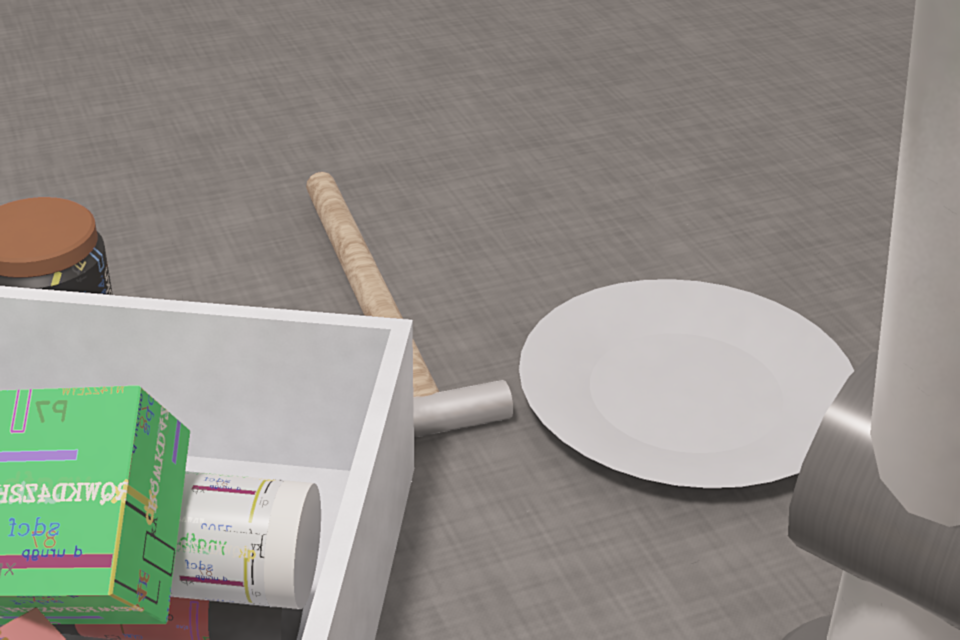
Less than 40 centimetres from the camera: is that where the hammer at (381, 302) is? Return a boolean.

false

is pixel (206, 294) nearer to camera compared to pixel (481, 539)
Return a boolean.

false

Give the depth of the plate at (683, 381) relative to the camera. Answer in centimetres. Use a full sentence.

The plate at (683, 381) lies at roughly 98.3 centimetres from the camera.

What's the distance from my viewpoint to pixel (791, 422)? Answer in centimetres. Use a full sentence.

The distance from the camera to pixel (791, 422) comes out to 94.3 centimetres.

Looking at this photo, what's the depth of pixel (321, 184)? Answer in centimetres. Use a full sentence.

Measured from the camera, pixel (321, 184) is 115.9 centimetres away.

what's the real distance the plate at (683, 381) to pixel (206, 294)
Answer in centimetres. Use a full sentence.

The segment joining the plate at (683, 381) and pixel (206, 294) has a length of 37.2 centimetres.

